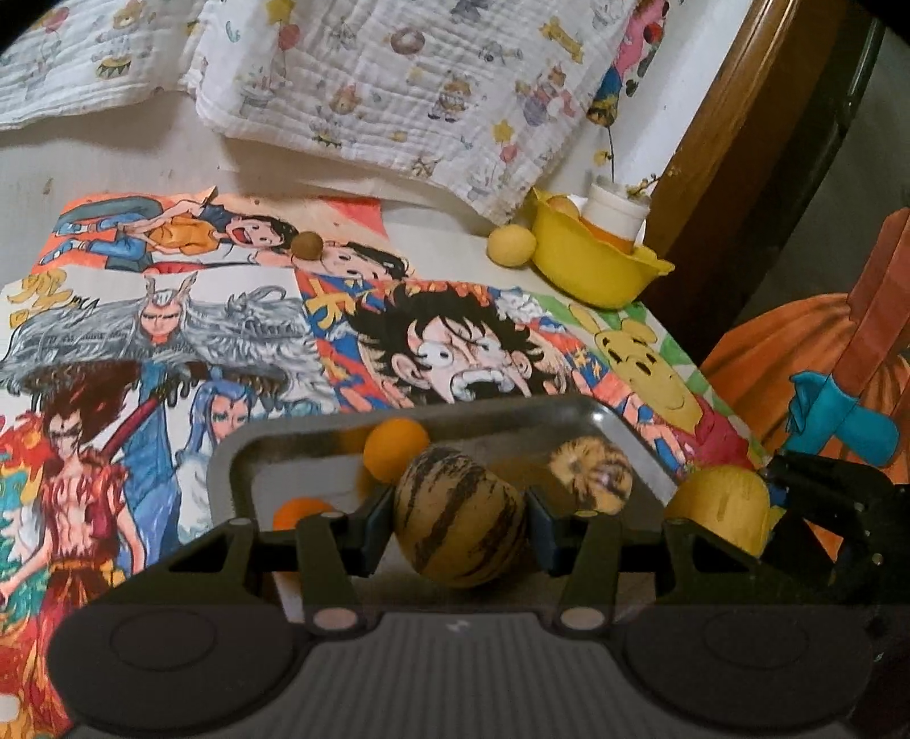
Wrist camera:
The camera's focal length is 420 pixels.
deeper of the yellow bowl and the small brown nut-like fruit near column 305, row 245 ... yellow bowl
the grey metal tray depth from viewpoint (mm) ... 198
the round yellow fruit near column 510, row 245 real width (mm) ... 61
